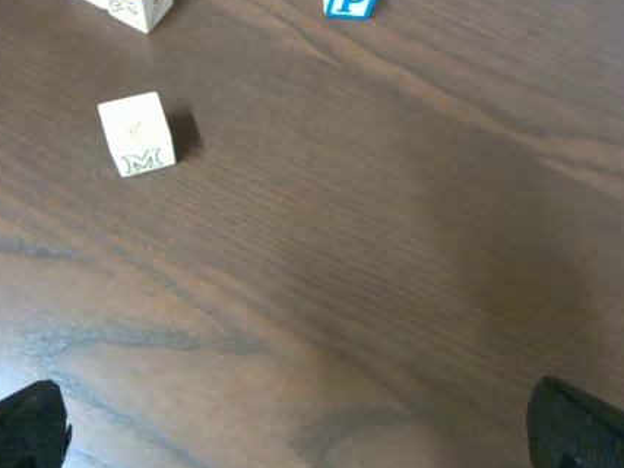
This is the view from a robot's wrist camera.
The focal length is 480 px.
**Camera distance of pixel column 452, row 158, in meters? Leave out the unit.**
0.299

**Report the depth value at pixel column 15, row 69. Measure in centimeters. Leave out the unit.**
26.2

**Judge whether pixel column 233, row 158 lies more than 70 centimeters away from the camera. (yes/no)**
no

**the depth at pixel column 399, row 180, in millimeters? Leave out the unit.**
287

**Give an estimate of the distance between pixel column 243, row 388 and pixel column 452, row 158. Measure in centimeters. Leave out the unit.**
18.5

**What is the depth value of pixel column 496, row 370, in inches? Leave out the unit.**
10.3

